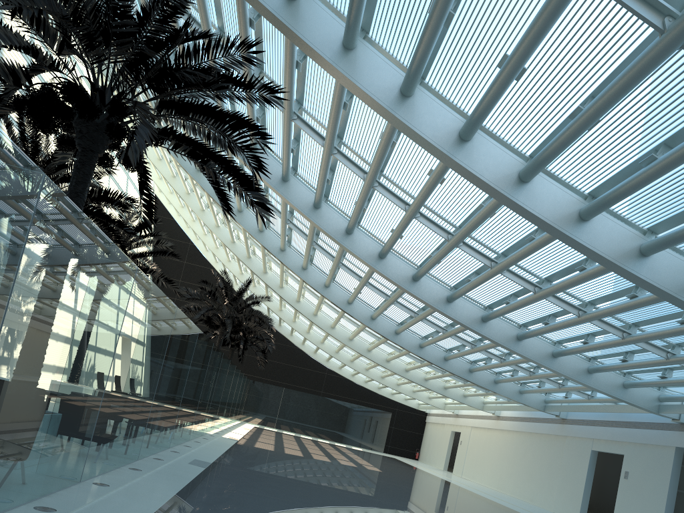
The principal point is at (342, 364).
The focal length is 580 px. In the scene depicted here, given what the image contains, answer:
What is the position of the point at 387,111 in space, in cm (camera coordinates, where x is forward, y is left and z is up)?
(758, -59, 329)

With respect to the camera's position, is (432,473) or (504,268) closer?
(504,268)

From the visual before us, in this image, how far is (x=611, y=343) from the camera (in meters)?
11.5

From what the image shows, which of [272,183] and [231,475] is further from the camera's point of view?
[272,183]

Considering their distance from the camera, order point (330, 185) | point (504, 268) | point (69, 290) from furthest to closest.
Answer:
point (330, 185) → point (504, 268) → point (69, 290)

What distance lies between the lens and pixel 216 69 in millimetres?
7305

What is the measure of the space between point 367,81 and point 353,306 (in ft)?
40.2

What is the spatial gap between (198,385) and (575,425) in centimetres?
1249

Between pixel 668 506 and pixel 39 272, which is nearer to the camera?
pixel 39 272

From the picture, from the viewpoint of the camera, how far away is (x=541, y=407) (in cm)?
2016

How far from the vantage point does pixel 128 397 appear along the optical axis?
809 cm

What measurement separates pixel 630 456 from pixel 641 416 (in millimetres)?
1160

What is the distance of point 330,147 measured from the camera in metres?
10.4

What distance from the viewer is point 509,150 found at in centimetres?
779

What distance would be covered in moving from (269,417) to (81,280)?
1233 inches

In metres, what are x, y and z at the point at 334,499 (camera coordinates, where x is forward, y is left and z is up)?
(10.68, 0.14, -2.48)

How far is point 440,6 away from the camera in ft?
19.3

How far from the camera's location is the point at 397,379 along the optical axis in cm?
3216

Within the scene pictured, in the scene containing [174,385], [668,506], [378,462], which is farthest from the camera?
[378,462]

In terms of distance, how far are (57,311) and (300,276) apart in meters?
14.8

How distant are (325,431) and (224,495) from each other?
93.0ft

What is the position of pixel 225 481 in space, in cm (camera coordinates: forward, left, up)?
(982, 197, -197)

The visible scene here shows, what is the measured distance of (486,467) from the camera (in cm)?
2652
